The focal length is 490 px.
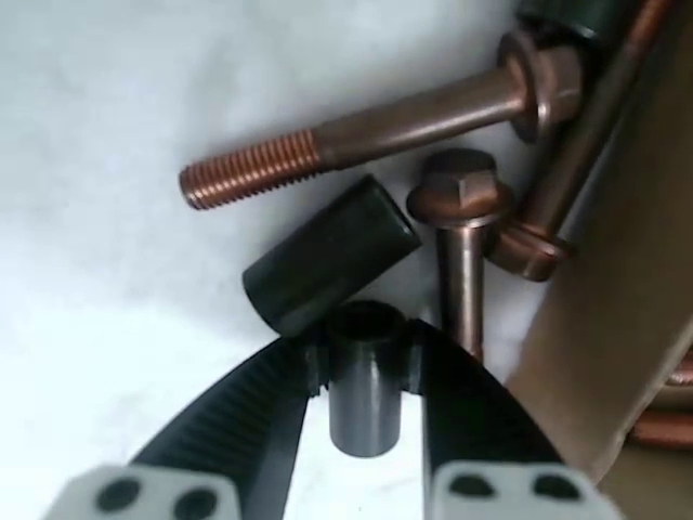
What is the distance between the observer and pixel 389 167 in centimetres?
10.6

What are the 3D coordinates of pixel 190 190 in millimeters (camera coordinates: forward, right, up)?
(94, -31, 14)

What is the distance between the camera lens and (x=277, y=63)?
0.302 ft

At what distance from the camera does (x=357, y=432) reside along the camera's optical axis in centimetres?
12.0

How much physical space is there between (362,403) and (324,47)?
0.078 meters

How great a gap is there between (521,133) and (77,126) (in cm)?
8.8

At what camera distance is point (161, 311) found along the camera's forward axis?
11.4cm

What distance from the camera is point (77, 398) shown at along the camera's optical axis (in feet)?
0.396

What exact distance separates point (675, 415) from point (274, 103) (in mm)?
148

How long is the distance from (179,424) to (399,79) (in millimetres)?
78

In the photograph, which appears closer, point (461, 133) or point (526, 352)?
point (461, 133)

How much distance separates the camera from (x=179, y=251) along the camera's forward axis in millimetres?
108

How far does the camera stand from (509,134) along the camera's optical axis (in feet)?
0.349

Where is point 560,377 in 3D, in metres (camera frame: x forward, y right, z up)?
(0.115, 0.049, -0.027)

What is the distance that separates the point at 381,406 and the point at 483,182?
0.189 ft

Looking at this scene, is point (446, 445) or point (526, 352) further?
point (526, 352)

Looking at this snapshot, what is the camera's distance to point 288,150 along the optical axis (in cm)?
9.3

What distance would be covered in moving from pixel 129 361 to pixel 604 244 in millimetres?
113

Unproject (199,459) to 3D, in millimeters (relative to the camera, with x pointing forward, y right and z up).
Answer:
(83, -26, -34)

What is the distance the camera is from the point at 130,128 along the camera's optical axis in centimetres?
9.4
